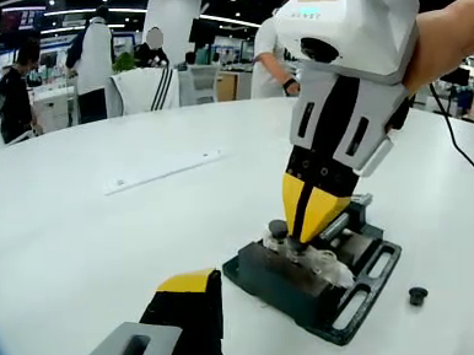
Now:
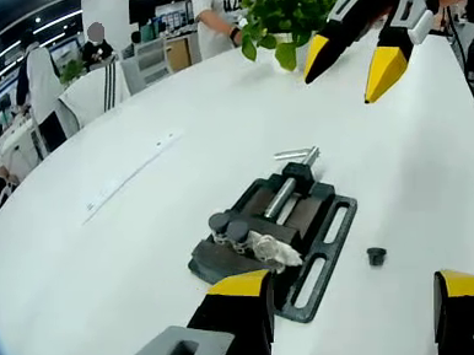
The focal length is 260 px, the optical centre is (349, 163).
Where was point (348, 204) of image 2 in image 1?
[392, 250]
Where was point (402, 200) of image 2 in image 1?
[441, 255]
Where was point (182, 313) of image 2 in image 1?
hidden
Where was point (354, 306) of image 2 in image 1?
[392, 337]
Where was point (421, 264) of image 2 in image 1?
[456, 307]
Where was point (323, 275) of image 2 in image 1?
[365, 304]
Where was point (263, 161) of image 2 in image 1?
hidden
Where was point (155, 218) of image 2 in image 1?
[192, 215]
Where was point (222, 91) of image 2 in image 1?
[274, 130]
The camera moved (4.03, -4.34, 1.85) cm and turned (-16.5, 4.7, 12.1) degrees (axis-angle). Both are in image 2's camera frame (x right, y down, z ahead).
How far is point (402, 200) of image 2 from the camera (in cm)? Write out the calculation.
Same point in image 1: (441, 255)
Lens distortion: too large to triangulate
Depth by eye ≈ 31.0 cm
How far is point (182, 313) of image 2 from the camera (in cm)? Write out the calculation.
Same point in image 1: hidden, so can't triangulate
Depth by eye ≈ 17.7 cm
